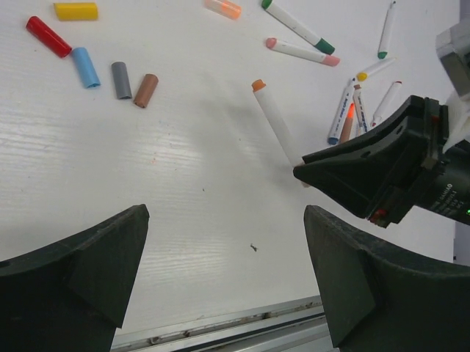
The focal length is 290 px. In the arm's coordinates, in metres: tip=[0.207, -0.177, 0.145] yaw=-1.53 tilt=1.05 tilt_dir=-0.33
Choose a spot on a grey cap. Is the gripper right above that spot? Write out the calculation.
Grey cap: at (118, 67)
Going straight down, the gripper lands at: (151, 204)
Offset right in the image ≈ -0.032 m
Offset up in the image ≈ 0.118 m
Image right, in the arm's axes = (cos(yaw), sin(yaw)) = (cos(-1.53), sin(-1.53)) = (0.041, -0.999)
Image up, in the arm's axes = (-sin(yaw), cos(yaw)) = (0.999, 0.041)
Move = offset right · image right + offset up · image up = -0.032 · (0.041, -0.999) + 0.118 · (0.999, 0.041) = (0.117, 0.037) m
Goal = tip + move = (0.207, -0.177) + (0.117, 0.037) = (0.324, -0.140) m
Length of the move = √(0.117² + 0.037²) = 0.123 m
Lined up (within 0.02 m)? 0.123 ≥ 0.02, so no
